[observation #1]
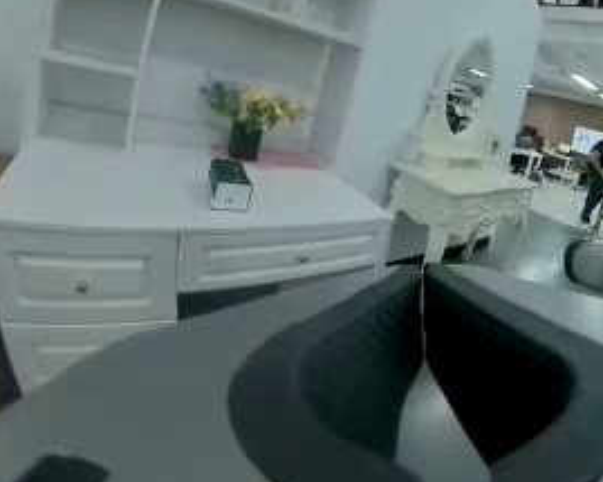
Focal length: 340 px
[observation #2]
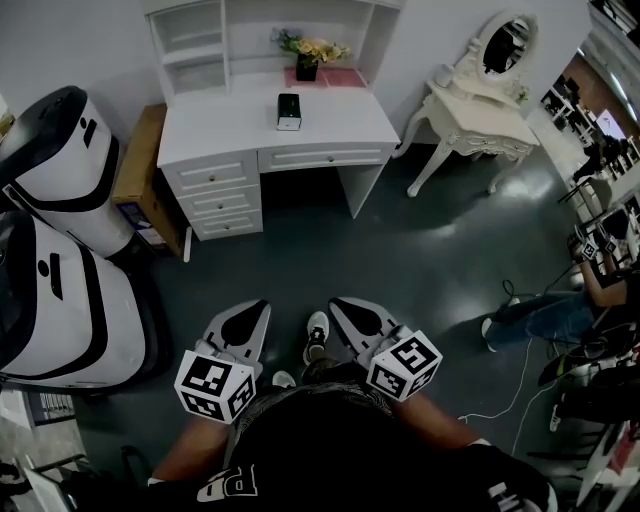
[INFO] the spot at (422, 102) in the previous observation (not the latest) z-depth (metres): 1.64
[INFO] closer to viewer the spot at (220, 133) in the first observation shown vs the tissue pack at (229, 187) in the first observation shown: tissue pack at (229, 187) in the first observation shown
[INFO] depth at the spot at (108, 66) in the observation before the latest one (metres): 0.83
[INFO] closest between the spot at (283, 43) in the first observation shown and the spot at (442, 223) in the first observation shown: spot at (283, 43) in the first observation shown
